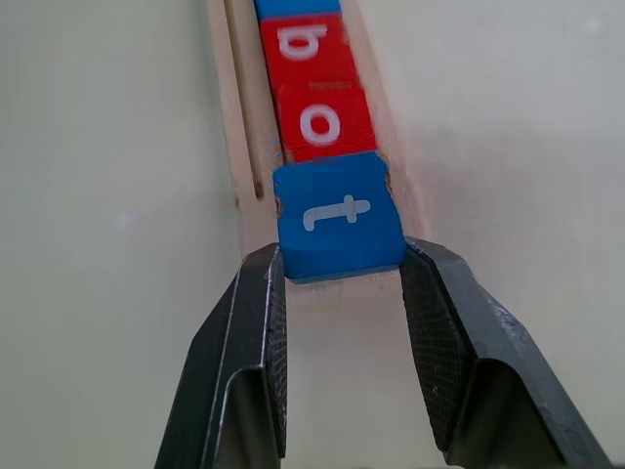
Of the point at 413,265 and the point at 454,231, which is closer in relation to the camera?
the point at 413,265

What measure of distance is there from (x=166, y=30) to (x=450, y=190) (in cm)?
12.9

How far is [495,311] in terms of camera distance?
0.212 ft

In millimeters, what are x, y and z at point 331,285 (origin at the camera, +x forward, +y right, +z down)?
(116, 7, 15)

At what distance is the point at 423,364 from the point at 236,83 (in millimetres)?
118

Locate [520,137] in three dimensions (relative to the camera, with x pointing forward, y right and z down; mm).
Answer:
(148, 82, -37)

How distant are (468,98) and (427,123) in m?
0.02

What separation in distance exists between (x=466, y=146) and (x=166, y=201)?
11.1cm

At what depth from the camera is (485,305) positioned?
0.07 metres

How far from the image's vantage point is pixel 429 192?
137 mm

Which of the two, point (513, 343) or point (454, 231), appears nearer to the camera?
point (513, 343)

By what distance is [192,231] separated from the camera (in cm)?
13.0

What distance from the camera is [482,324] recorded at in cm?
6.2

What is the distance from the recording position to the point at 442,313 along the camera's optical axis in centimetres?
6.7

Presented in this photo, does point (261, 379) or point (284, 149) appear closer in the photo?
point (261, 379)

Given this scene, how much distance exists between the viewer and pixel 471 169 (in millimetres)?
141

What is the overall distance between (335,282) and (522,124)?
0.332 feet

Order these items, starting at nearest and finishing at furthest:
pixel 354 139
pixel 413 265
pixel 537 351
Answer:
1. pixel 537 351
2. pixel 413 265
3. pixel 354 139

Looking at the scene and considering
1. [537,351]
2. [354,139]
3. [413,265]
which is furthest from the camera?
[354,139]

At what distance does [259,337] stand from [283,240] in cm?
4.0

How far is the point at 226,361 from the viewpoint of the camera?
6.0 centimetres

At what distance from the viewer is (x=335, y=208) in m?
0.10

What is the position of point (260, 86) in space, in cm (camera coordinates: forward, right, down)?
(14.5, -1.8, -5.6)
